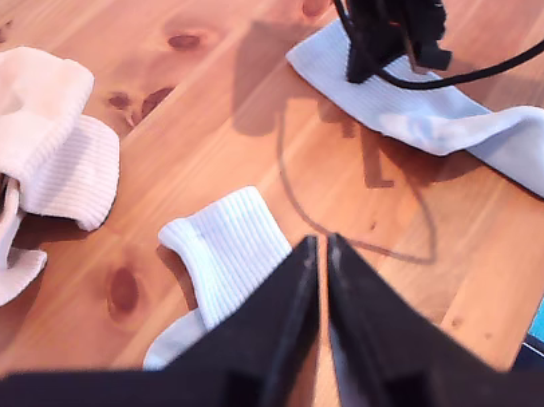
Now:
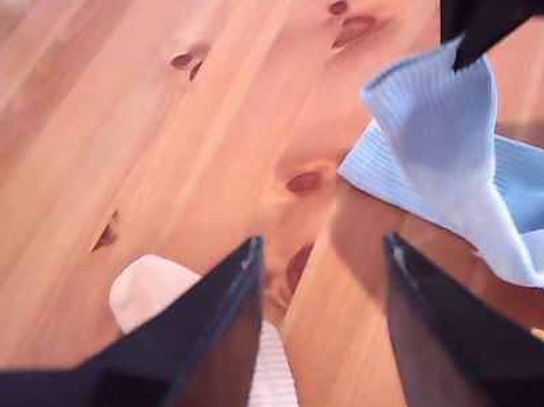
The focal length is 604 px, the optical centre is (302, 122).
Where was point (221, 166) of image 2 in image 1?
[117, 11]
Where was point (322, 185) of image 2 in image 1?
[198, 47]
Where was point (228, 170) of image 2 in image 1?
[121, 16]
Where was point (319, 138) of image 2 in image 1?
[209, 13]
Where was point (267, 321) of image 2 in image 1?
[113, 133]
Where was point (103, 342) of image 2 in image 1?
out of view
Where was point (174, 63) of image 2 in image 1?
out of view
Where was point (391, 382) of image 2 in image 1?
[199, 197]
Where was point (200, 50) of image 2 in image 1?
out of view
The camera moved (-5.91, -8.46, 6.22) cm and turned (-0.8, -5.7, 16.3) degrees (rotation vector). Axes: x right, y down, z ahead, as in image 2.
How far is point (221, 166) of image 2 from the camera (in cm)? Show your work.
Same point in image 1: (117, 11)
Lens distortion: small
Corrected for the turn = (117, 11) rotated by (0.8, 5.7, -16.3) degrees = (156, 52)
Disparity in y = 52 - 166 = -114 px
Pixels from centre = 52 - 122 = -70 px
Depth = (focal length × move down - pixels from centre × move ahead) / disparity = (604 × (-8.46) - (-70) × 6.22) / (-114) = (-5109.84 - (-435.4)) / (-114) = -4674.44 / (-114) = 41.0 cm
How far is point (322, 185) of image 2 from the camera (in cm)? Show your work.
Same point in image 1: (198, 47)
Lens distortion: small
Corrected for the turn = (198, 47) rotated by (0.8, 5.7, -16.3) degrees = (240, 63)
Disparity in y = 63 - 185 = -122 px
Pixels from centre = 63 - 122 = -59 px
Depth = (focal length × move down - pixels from centre × move ahead) / disparity = (604 × (-8.46) - (-59) × 6.22) / (-122) = (-5109.84 - (-366.98)) / (-122) = -4742.86 / (-122) = 38.9 cm
